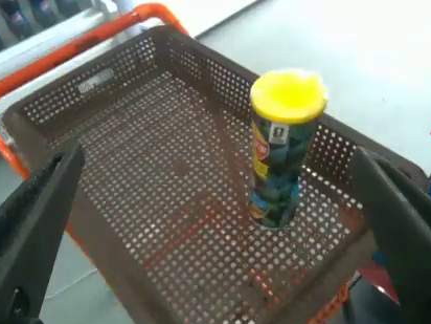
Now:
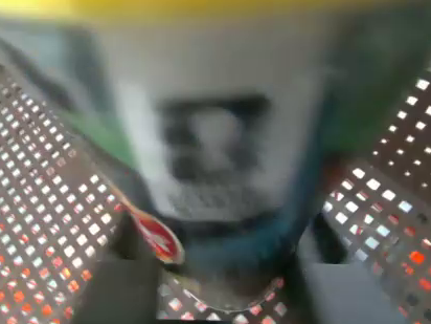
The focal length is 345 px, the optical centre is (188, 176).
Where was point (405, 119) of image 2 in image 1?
[324, 149]
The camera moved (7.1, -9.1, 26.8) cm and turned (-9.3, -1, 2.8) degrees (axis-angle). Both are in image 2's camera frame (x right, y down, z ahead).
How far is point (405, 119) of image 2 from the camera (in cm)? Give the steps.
Match in image 1: (324, 149)
Lens distortion: small
Corrected for the turn = (324, 149) rotated by (9.3, 1, -2.8) degrees = (332, 84)
Parallax in x = 332 - 405 = -73 px
Pixels from centre = 332 - 188 = 144 px
Depth = (focal length * move right - pixels from centre * move ahead) / parallax = (345 * 7.1 - 144 * 26.8) / (-73) = (2449.5 - 3859.2) / (-73) = -1409.7 / (-73) = 19.3 cm
